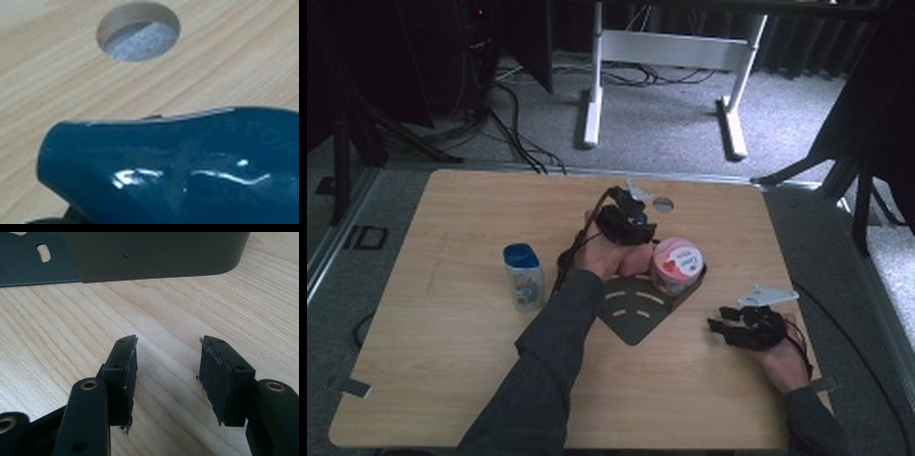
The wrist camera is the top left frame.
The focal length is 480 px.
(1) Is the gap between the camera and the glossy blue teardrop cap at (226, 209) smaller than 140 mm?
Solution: yes
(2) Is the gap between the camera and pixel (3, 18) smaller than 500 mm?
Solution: yes
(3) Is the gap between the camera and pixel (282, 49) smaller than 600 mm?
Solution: yes
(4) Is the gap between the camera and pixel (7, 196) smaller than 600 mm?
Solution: yes
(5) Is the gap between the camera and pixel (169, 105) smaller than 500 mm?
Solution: yes
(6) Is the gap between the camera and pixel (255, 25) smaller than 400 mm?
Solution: yes
